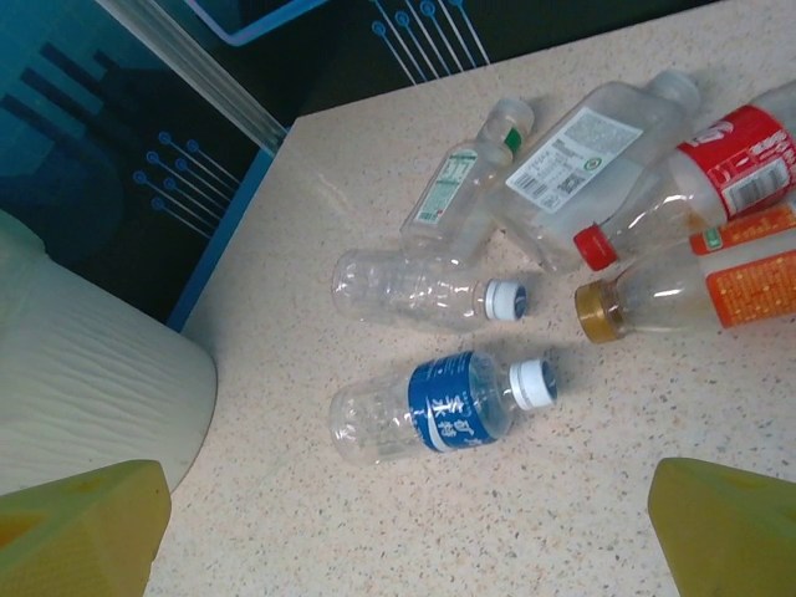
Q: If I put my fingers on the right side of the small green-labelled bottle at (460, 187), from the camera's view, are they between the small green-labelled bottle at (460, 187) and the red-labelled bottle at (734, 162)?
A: Yes
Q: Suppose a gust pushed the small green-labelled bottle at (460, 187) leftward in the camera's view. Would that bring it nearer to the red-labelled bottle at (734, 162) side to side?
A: No
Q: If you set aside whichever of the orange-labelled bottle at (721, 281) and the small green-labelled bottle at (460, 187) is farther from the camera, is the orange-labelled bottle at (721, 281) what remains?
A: Yes
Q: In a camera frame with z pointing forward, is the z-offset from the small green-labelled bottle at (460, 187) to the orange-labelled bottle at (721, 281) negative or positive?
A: Negative
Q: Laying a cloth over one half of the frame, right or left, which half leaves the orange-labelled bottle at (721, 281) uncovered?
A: Left
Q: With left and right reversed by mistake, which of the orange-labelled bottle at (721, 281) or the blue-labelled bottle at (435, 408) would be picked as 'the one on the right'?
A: The blue-labelled bottle
